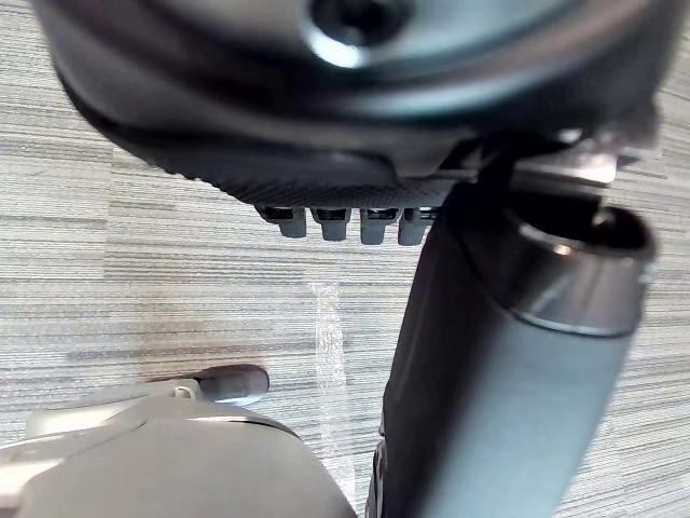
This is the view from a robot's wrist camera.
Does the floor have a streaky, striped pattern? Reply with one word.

Yes

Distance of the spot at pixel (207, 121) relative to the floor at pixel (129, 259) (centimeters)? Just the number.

55.1

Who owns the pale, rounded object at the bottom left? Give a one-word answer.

Unknown

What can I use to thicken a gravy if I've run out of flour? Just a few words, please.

Cornstarch mixed with cold water

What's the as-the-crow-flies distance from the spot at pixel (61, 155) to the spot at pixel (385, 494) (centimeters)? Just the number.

66.2

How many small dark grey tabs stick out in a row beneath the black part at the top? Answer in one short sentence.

There are four small tabs in the row.

